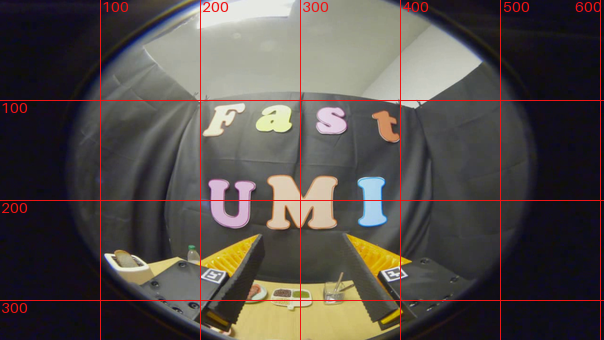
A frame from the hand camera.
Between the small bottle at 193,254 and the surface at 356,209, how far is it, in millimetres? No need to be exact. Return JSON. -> {"answer_mm": 783}
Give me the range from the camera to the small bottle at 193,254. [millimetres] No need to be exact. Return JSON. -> {"answer_mm": 422}
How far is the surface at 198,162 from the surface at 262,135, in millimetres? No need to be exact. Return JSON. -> {"answer_mm": 435}
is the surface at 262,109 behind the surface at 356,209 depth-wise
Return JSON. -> {"answer": true}
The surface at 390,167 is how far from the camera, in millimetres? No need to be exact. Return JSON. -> {"answer_mm": 768}
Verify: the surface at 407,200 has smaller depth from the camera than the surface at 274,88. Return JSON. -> {"answer": true}
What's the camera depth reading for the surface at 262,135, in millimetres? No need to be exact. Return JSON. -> {"answer_mm": 825}
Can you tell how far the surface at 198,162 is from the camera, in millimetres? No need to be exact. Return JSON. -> {"answer_mm": 784}
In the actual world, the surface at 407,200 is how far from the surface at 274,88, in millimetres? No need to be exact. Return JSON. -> {"answer_mm": 2466}
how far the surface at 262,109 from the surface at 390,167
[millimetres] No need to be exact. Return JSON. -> {"answer_mm": 857}
